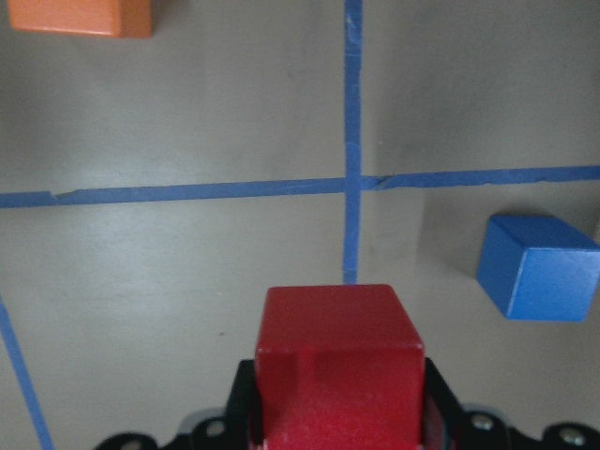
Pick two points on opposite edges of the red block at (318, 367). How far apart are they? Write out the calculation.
True span ≈ 4.8 cm
Edge pixels: (256, 367), (424, 367)
Span in the image = 424 - 256 = 168 px
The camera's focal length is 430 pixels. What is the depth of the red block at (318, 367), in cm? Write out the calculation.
Depth = focal length × true span / span in the image = 430 × 4.8 / 168 = 12.3 cm
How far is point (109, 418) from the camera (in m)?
0.345
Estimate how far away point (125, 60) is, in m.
0.242
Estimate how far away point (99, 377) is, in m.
0.328
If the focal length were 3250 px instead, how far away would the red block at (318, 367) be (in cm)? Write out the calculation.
Depth = focal length × true span / span in the image = 3250 × 4.8 / 168 = 92.9 cm
